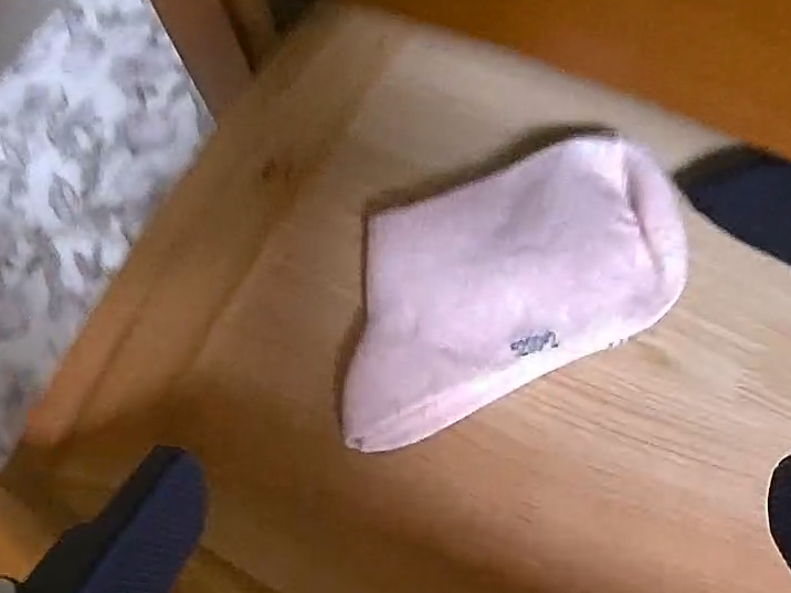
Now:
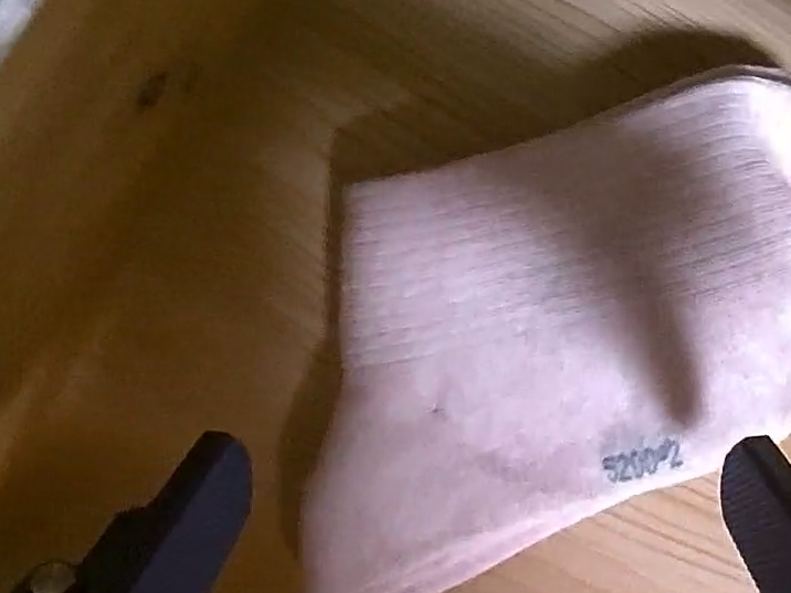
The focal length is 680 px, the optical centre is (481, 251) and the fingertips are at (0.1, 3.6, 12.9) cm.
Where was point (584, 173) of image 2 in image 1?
[492, 198]
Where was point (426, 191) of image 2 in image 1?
[409, 215]
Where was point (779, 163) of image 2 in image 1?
[602, 180]
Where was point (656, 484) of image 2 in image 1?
[549, 363]
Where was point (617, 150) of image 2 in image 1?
[506, 185]
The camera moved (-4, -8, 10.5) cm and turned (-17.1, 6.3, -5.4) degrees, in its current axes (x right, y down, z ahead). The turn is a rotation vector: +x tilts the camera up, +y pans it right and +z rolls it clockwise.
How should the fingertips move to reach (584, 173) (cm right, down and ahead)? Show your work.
Same point in image 1: (492, 198)
Lens distortion: small
Without the rotation = (492, 198) rotated by (17.1, -6.3, 5.4) degrees = (430, -20)
Parallax in y = -20 − 173 = -193 px
Pixels from centre = -20 − 251 = -271 px
Depth = (focal length × move down − pixels from centre × move ahead) ÷ parallax = (680 × (-8) − (-271) × 10.5) ÷ (-193) = (-5440 − (-2845.5)) ÷ (-193) = -2594.5 ÷ (-193) = 13.4 cm
Right of the camera = (x − centre x) × depth ÷ focal length = (584 − 481) × 13.4 ÷ 680 = 2.0 cm
Down from the camera = (y − centre y) × depth ÷ focal length = (173 − 251) × 13.4 ÷ 680 = -1.5 cm
From the fingertips = (right, down, depth) − fingertips = (2.0, -1.5, 13.4) − (0.1, 3.6, 12.9) = (1.9, -5.1, 0.5) cm
Is that point where the fingertips would close? no
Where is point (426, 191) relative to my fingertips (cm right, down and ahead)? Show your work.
Same point in image 1: (409, 215)
Lens distortion: small
Without the rotation = (409, 215) rotated by (17.1, -6.3, 5.4) degrees = (339, -12)
Parallax in y = -12 − 191 = -203 px
Pixels from centre = -12 − 251 = -263 px
Depth = (focal length × move down − pixels from centre × move ahead) ÷ parallax = (680 × (-8) − (-263) × 10.5) ÷ (-203) = (-5440 − (-2761.5)) ÷ (-203) = -2678.5 ÷ (-203) = 13.2 cm
Right of the camera = (x − centre x) × depth ÷ focal length = (426 − 481) × 13.2 ÷ 680 = -1.1 cm
Down from the camera = (y − centre y) × depth ÷ focal length = (191 − 251) × 13.2 ÷ 680 = -1.2 cm
From the fingertips = (right, down, depth) − fingertips = (-1.1, -1.2, 13.2) − (0.1, 3.6, 12.9) = (-1.2, -4.8, 0.3) cm
Is that point where the fingertips would close? no
